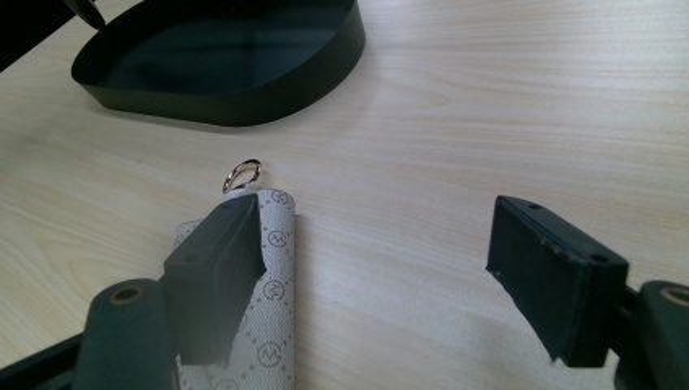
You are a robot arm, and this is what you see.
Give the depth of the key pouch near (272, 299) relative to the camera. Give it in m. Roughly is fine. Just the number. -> 0.14
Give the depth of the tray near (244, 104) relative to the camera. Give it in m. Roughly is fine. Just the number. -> 0.23
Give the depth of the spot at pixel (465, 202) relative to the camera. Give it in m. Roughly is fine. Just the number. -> 0.17
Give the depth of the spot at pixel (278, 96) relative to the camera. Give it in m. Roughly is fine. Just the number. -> 0.23
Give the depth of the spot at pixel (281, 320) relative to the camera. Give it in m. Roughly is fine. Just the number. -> 0.14
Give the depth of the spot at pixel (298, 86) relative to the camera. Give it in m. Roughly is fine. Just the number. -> 0.23
